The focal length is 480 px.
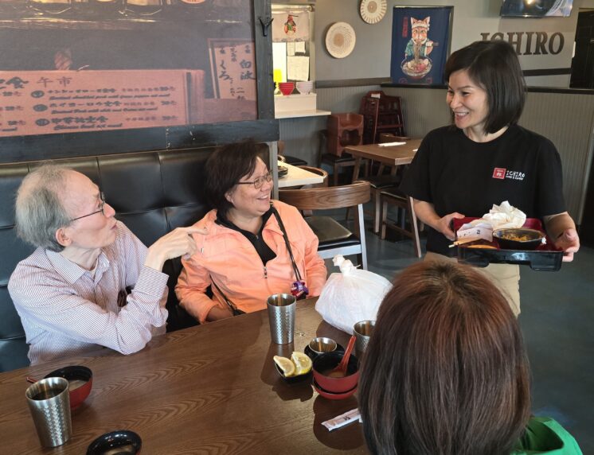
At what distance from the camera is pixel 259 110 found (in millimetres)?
2275

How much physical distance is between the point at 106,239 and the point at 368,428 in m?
1.12

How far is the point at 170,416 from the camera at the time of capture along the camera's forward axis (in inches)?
42.1

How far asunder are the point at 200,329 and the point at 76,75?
120 centimetres

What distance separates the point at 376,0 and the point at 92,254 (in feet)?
20.4

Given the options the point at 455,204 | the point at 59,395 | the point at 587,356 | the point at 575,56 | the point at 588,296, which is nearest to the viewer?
the point at 59,395

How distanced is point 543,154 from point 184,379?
54.9 inches

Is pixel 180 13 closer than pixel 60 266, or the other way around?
pixel 60 266

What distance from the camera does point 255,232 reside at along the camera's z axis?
194 centimetres

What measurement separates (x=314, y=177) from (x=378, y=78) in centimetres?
422

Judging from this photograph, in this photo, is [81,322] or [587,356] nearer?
[81,322]

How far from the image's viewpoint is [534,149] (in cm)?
168

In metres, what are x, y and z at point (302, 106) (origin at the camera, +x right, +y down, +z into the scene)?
(0.08, -1.59, 6.30)

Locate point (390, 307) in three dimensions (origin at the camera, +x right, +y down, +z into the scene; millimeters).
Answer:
(131, 112, 668)

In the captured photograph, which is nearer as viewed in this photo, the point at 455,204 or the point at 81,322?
the point at 81,322

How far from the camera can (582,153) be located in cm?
433

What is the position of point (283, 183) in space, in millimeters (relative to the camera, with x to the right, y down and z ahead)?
(-88, -296, 3193)

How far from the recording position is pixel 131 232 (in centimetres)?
182

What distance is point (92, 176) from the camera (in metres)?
1.83

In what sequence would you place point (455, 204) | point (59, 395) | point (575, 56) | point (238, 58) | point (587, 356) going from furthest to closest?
point (575, 56)
point (587, 356)
point (238, 58)
point (455, 204)
point (59, 395)

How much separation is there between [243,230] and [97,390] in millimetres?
890

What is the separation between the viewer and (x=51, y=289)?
4.48 feet

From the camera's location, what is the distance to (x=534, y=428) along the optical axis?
2.60 ft
